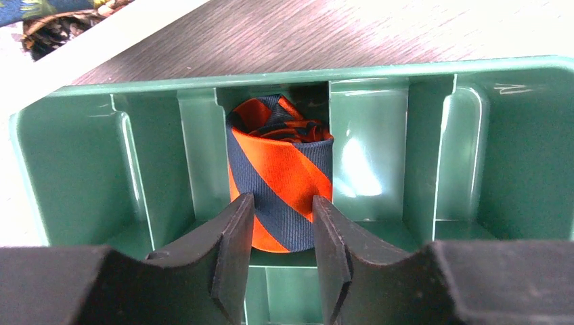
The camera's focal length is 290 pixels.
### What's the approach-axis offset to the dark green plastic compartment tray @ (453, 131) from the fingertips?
75 mm more.

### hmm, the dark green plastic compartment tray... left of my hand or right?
Easy: right.

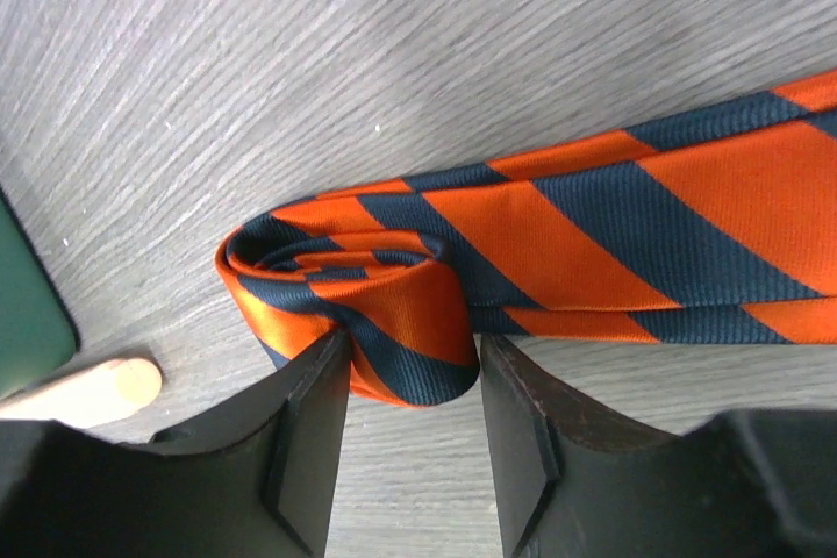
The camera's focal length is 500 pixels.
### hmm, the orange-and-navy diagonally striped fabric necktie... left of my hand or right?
Easy: right.

